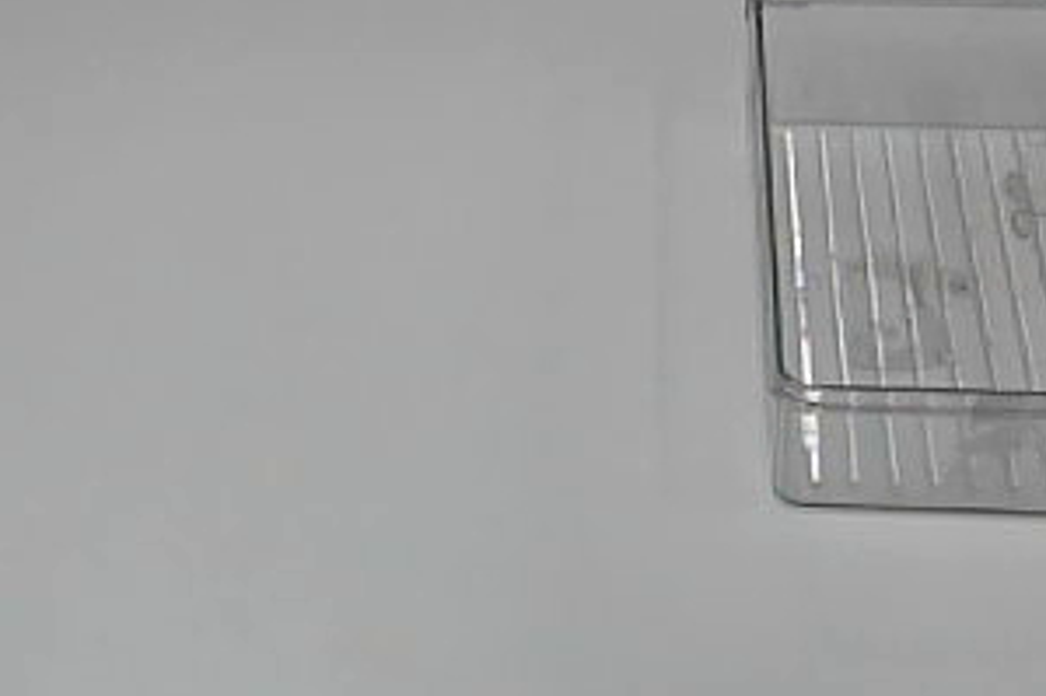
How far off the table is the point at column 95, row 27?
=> 0 mm
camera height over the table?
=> 353 mm
